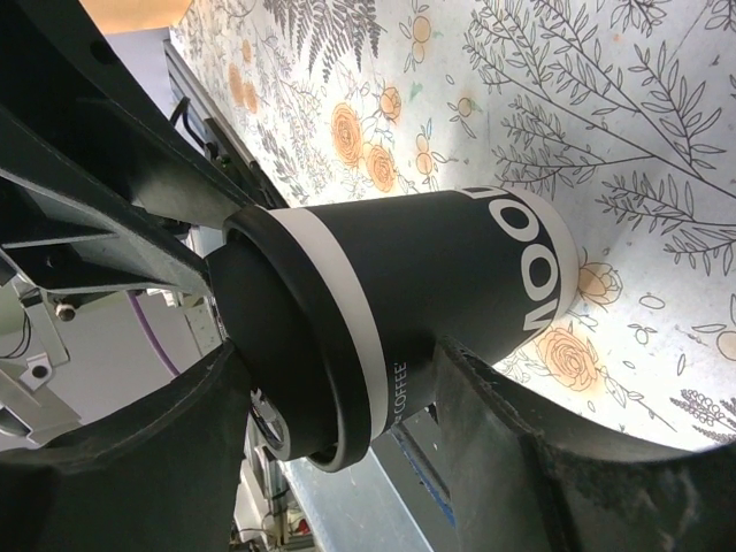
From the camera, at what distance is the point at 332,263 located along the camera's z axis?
0.131 meters

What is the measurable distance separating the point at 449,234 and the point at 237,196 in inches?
2.88

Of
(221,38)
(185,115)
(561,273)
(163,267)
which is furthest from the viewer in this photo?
(185,115)

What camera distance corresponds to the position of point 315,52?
0.316 metres

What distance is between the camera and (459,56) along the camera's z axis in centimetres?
21.0

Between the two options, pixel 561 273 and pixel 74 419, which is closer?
pixel 561 273

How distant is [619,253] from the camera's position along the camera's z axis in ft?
0.566

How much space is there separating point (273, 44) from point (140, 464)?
14.47 inches

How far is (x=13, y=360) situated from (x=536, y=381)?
93.2cm

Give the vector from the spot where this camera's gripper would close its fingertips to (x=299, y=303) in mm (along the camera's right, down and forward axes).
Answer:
(-10, -13, -25)

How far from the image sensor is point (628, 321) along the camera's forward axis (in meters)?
0.178

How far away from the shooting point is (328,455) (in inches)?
5.78

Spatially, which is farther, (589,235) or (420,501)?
(420,501)

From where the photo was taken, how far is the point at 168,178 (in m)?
0.174

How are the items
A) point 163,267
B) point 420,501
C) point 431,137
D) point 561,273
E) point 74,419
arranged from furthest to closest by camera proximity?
point 74,419 → point 420,501 → point 431,137 → point 561,273 → point 163,267

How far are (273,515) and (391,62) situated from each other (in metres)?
0.940

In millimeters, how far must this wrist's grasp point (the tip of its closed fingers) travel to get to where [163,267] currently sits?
65

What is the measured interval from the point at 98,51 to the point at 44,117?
0.031m

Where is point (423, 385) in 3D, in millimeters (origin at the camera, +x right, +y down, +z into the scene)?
(16, 32, 144)

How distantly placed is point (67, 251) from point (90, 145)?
40mm

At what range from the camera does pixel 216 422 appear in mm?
100

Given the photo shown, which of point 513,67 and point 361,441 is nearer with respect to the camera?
point 361,441

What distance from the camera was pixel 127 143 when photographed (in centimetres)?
16.9

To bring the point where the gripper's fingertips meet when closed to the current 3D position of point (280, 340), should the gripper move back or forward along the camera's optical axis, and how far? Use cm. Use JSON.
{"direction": "back", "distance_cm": 2.3}

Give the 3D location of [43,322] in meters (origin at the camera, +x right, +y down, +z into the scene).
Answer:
(-0.567, 0.081, 0.837)

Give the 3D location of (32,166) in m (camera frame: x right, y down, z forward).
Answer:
(-0.098, -0.032, 0.141)

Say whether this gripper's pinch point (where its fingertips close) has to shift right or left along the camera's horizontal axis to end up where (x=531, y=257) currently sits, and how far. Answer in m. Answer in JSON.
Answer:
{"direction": "right", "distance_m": 0.062}
